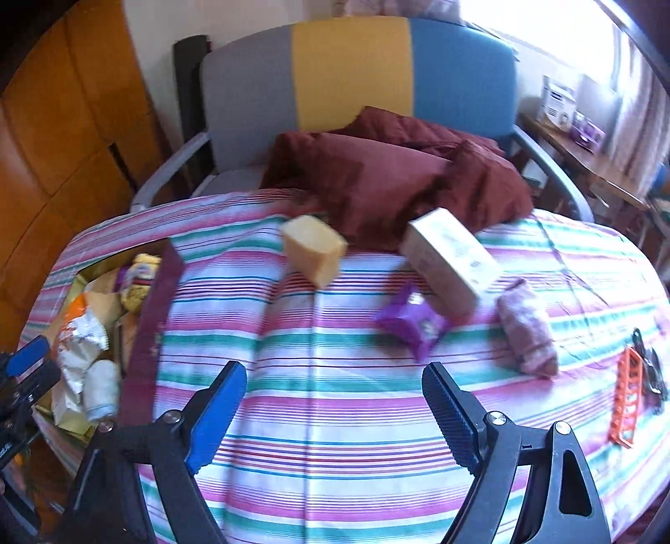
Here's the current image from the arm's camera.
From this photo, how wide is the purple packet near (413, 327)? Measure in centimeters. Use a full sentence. The span of the purple packet near (413, 327) from edge to edge is 5.7 centimeters.
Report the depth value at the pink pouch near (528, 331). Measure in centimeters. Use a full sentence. In camera coordinates, the pink pouch near (528, 331) has a depth of 19.3 centimeters.
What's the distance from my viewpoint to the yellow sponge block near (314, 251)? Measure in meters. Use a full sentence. The yellow sponge block near (314, 251) lies at roughly 0.234 meters from the camera.
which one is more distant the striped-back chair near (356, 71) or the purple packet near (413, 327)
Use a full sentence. Comparing how far the striped-back chair near (356, 71) and the purple packet near (413, 327) are from the camera, the farther is the striped-back chair.
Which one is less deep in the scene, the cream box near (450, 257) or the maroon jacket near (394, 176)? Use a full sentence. Of the maroon jacket near (394, 176) and the cream box near (450, 257), the one nearer the lens is the cream box.
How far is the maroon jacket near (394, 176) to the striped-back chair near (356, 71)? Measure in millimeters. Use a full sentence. The estimated distance from the striped-back chair near (356, 71) to the maroon jacket near (394, 176) is 621 millimeters.
